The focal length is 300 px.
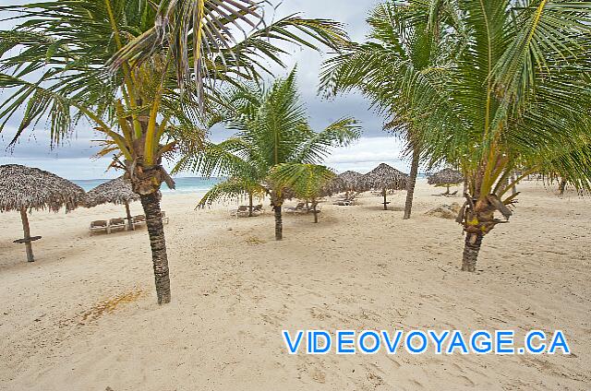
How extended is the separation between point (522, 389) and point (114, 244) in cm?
860

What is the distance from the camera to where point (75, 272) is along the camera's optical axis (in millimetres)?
5531

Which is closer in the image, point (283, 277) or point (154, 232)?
point (154, 232)

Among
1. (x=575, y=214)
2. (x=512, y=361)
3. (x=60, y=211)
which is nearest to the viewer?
(x=512, y=361)

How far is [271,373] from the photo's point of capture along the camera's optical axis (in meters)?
2.35

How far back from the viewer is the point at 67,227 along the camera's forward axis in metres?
11.3

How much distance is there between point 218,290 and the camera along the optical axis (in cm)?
401

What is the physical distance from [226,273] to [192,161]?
1.94 m

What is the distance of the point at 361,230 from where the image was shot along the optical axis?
761 cm

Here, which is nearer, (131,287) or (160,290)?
(160,290)

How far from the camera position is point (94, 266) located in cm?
588

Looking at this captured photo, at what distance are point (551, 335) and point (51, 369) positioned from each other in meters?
4.54

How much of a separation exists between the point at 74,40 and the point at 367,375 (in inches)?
152

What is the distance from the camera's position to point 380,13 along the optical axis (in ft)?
15.5

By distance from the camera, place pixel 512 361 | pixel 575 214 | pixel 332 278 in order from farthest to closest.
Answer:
pixel 575 214
pixel 332 278
pixel 512 361

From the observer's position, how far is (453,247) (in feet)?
18.3

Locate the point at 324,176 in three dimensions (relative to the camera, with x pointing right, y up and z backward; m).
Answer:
(0.58, 0.38, -5.98)

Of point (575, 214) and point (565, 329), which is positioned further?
point (575, 214)

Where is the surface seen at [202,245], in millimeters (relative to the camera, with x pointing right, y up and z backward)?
(-2154, -1168, -6930)

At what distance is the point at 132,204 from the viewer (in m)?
23.4

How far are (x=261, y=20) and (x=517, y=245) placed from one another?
6321 millimetres

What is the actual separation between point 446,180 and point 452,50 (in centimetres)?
1344

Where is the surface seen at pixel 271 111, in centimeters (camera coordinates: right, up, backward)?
(-51, 184, -650)
